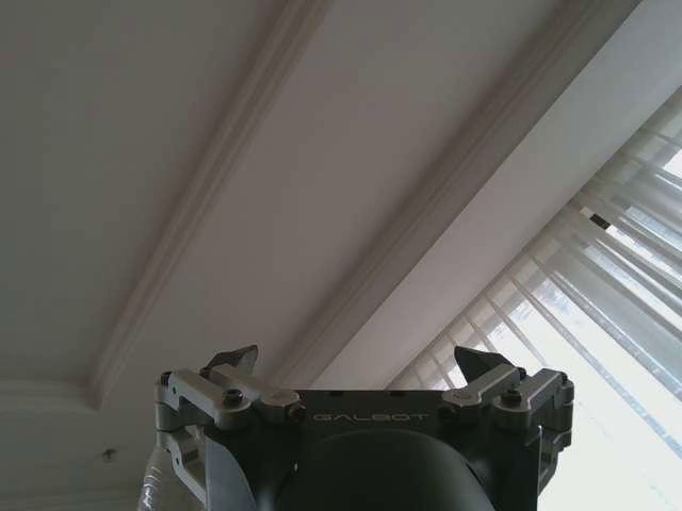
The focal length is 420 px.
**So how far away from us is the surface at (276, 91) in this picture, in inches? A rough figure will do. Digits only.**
43

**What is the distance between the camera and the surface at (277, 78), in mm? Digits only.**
1074

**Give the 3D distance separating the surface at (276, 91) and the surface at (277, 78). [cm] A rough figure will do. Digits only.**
3

